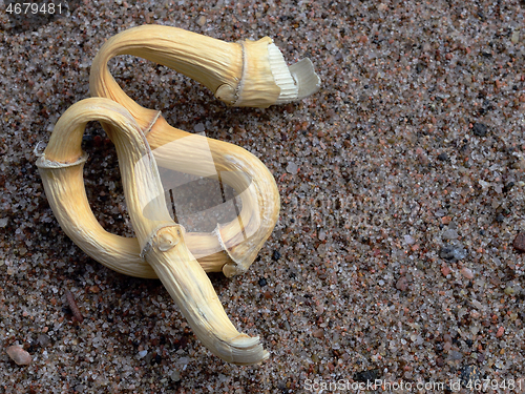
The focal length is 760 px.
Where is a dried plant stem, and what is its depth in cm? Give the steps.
Location: (144, 222)
Opposite edges: (60, 119), (245, 363)
Span in the image = sqrt((245 - 60)**2 + (363 - 119)**2) = 306 px
Physical span ~ 7.0 cm
Depth = focal length * physical span / span in the image = 760 * 7.0 / 306 = 17.4 cm
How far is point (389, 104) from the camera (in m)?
0.198
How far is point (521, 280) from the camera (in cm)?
19.4
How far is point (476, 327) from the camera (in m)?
0.191
